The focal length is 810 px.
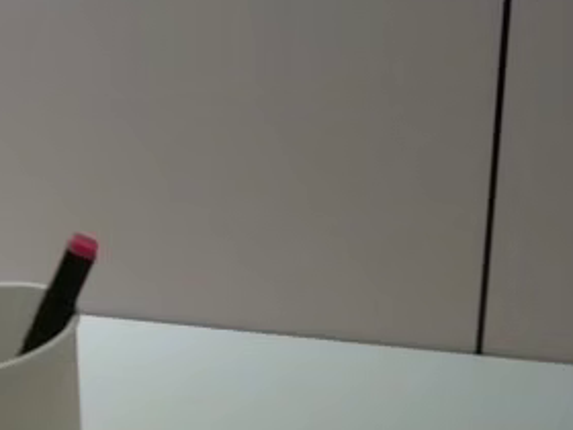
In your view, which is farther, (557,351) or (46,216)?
(46,216)

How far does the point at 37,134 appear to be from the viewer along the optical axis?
1.772 feet

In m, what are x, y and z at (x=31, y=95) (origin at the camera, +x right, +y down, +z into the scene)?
(-0.169, -0.080, 0.532)

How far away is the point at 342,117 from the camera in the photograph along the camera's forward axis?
483 mm

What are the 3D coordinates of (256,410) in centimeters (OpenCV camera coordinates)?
(-1.7, 11.3, 45.8)

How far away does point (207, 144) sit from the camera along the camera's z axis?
511 mm

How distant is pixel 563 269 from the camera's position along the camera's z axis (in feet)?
1.572

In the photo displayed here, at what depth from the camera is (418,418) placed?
1.469ft

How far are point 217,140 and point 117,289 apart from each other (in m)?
0.139

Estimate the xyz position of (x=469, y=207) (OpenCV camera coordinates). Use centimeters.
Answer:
(10.5, -0.3, 48.1)

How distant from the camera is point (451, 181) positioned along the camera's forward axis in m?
0.478

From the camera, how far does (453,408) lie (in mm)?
455

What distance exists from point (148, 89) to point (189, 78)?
29 millimetres

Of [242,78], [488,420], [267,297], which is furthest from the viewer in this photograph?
[267,297]

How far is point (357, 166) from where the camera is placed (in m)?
0.490

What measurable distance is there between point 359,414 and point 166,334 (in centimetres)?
15.9

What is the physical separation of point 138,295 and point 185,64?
0.169 m

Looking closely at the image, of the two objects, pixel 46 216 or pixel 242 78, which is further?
pixel 46 216

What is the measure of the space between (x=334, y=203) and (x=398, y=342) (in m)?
0.101

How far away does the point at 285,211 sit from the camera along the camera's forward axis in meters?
0.513

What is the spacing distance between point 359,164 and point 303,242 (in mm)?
63

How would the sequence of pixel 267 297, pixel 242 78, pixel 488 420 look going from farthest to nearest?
pixel 267 297 > pixel 242 78 > pixel 488 420

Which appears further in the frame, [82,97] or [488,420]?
[82,97]
